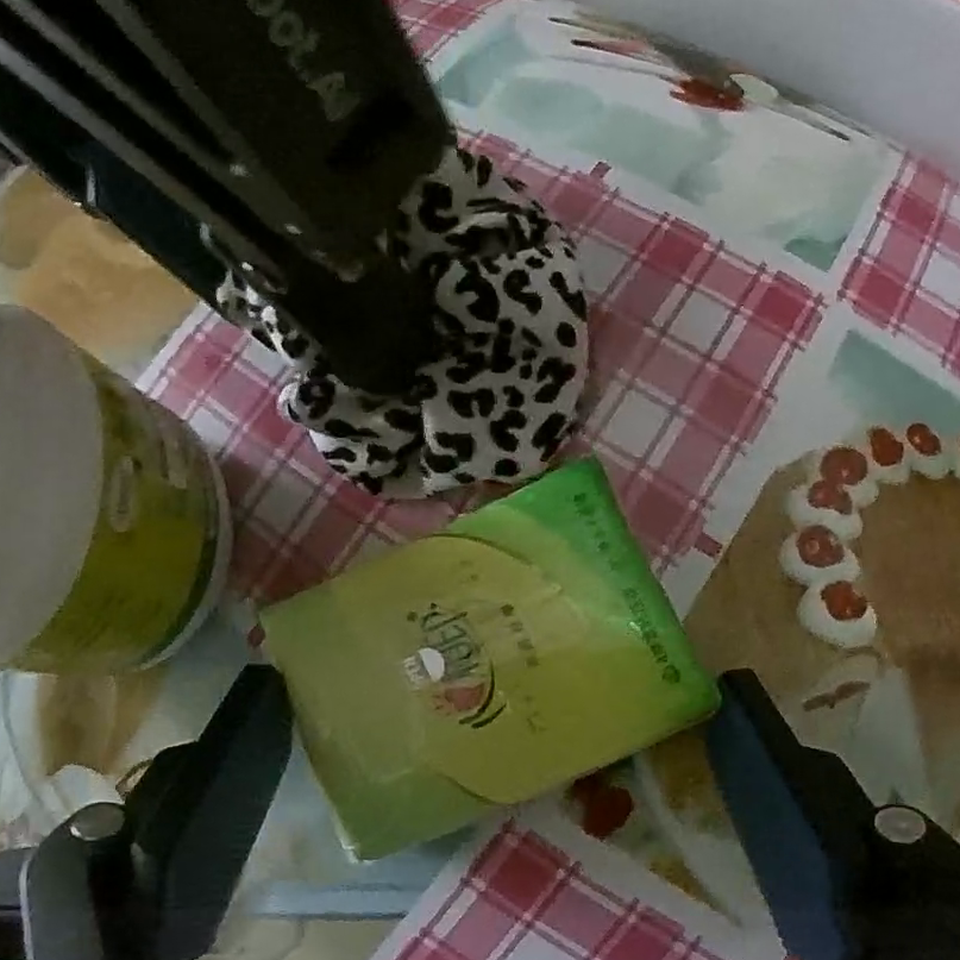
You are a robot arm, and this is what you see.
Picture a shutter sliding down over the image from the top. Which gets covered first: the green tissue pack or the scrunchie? the scrunchie
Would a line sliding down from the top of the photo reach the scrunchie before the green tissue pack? yes
